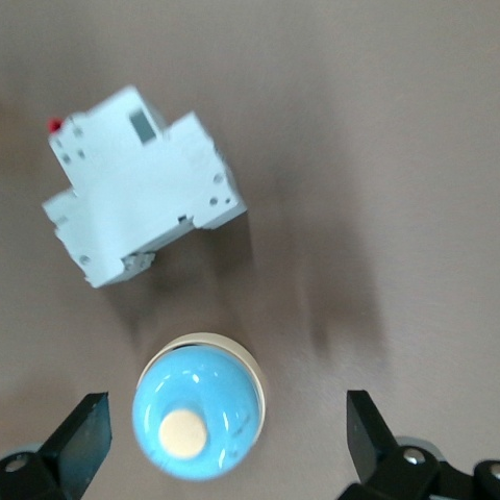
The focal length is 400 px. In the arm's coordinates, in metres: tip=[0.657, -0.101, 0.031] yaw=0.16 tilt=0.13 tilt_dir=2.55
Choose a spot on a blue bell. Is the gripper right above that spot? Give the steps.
Blue bell: at (196, 419)
Spot straight below the gripper: (230, 390)
Offset right in the image: about -0.014 m
Offset up in the image: about -0.009 m
Image right, in the arm's axes = (cos(yaw), sin(yaw)) = (cos(0.16), sin(0.16)) = (0.987, 0.159)
Image up, in the arm's axes = (-sin(yaw), cos(yaw)) = (-0.159, 0.987)
Move = offset right * image right + offset up * image up = -0.014 * (0.987, 0.159) + (-0.009) * (-0.159, 0.987) = (-0.012, -0.011) m
Target = tip + move = (0.657, -0.101) + (-0.012, -0.011) = (0.645, -0.112) m
Distance to move = sqrt((-0.012)^2 + (-0.011)^2) = 0.016 m
Lined up (within 0.02 m)? 0.016 < 0.02, so yes
